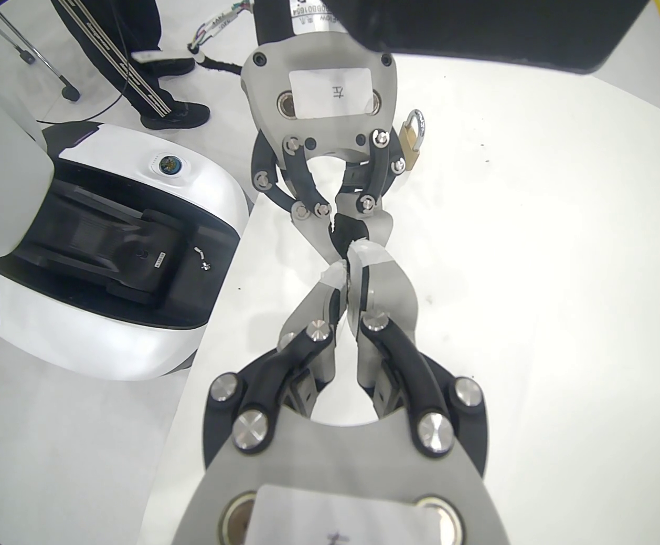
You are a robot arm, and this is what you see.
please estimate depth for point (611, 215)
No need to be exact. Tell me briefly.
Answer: Its depth is about 278mm.
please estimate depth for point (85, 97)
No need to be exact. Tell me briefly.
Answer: Its depth is about 1016mm.
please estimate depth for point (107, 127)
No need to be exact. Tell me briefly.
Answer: Its depth is about 597mm.
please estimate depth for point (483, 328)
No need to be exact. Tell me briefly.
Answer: Its depth is about 251mm.
